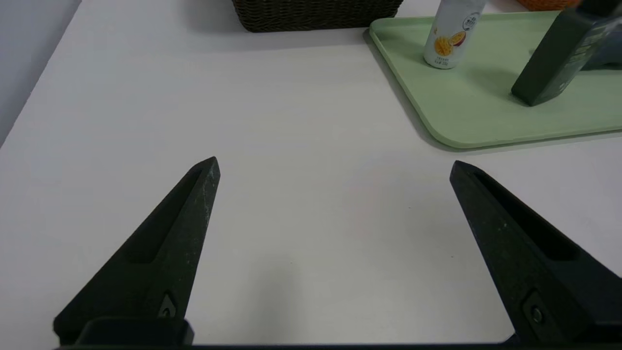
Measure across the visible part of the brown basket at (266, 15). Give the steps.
Actual size ≈ 23.3 cm
Edges: (238, 16), (394, 16)
Size in pixels = 394 - 238 = 156 px
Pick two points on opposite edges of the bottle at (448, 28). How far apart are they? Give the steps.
Actual size ≈ 4.9 cm
Edges: (433, 22), (470, 37)
Size in pixels = sqrt((470 - 433)^2 + (37 - 22)^2) = 40 px
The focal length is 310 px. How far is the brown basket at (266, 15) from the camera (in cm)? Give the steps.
Distance = focal length * actual size / size in pixels = 310 * 23.3 / 156 = 46.3 cm
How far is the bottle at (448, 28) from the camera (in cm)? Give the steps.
Distance = focal length * actual size / size in pixels = 310 * 4.9 / 40 = 38.0 cm
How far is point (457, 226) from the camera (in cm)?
26.9
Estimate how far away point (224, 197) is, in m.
0.278
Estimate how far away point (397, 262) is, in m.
0.246
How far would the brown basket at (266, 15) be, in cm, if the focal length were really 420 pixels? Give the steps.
Distance = focal length * actual size / size in pixels = 420 * 23.3 / 156 = 62.7 cm
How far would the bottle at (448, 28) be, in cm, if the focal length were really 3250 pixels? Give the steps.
Distance = focal length * actual size / size in pixels = 3250 * 4.9 / 40 = 398.1 cm
